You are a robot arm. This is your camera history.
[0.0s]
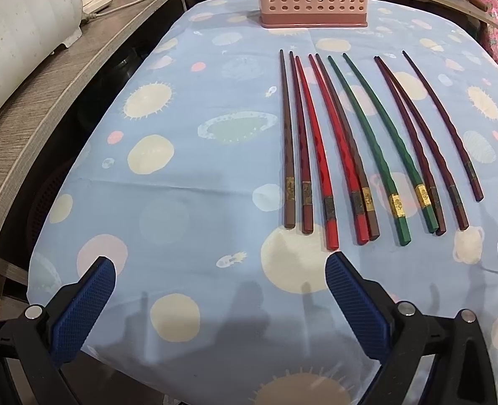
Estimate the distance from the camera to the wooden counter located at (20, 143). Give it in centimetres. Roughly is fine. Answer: Its depth is about 17 centimeters.
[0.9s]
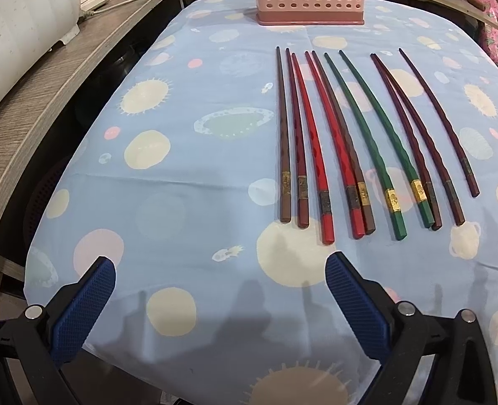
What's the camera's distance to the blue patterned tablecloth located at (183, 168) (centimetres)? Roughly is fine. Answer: About 21 centimeters.
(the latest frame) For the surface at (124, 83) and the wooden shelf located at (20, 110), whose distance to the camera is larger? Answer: My answer is the surface at (124, 83).
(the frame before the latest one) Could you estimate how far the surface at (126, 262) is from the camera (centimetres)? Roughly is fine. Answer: I'd estimate 18 centimeters.
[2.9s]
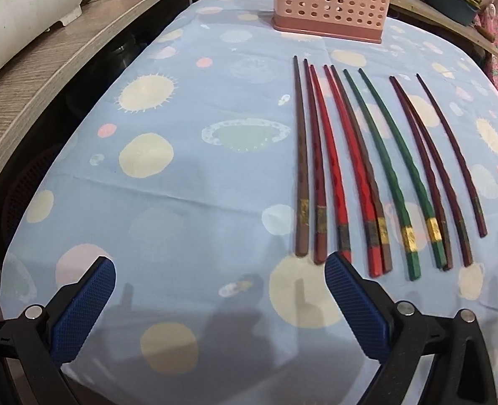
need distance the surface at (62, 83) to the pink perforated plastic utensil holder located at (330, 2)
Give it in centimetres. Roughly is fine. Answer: Just about 36 centimeters.
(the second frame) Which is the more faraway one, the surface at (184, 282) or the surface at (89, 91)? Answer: That's the surface at (89, 91).
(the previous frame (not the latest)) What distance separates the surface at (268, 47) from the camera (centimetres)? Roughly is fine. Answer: Looks like 30 centimeters.
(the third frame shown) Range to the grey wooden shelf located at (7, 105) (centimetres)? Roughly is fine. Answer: Around 15 centimeters.
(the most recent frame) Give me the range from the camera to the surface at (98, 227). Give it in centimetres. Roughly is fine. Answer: The camera is 17 centimeters from the surface at (98, 227).
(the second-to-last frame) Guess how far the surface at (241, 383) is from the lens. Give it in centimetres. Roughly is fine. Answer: Looks like 13 centimeters.
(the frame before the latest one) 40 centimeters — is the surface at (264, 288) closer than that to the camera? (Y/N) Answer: Y.
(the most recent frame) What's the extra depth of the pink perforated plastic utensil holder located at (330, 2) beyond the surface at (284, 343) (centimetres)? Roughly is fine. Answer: Around 14 centimeters, I think.
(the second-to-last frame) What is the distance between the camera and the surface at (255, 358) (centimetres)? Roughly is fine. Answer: I'd say 14 centimeters.
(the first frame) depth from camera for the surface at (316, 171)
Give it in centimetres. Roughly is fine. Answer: About 20 centimeters.
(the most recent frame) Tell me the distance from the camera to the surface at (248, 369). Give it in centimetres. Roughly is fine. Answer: 13 centimeters or so.
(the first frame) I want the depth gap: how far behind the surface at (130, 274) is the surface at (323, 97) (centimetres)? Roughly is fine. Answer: 7 centimeters.
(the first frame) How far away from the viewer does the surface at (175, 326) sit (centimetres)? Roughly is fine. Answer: It's roughly 15 centimeters from the lens.
